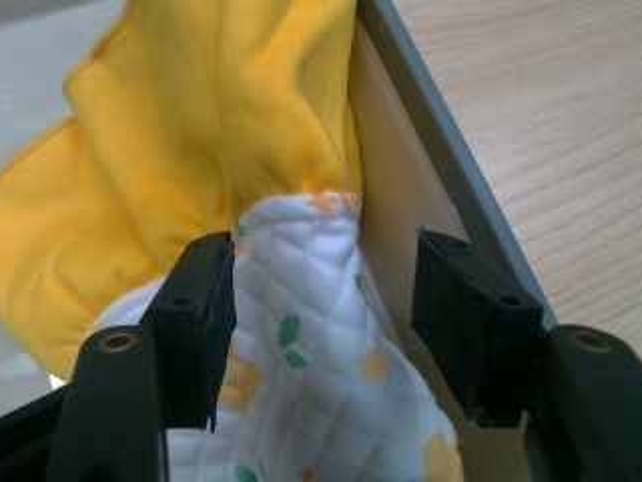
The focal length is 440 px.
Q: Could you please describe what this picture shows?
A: The open black jaws of a gripper are above a yellow and white quilted cloth with a leafy print, lying in a container with a grey rim beside a light wood-grain surface.
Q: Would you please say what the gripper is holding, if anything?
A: Nothing; its jaws are open
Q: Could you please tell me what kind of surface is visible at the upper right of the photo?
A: A light wood-grain surface
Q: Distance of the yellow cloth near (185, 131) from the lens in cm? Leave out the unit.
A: 12.0
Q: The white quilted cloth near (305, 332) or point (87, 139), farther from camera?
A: point (87, 139)
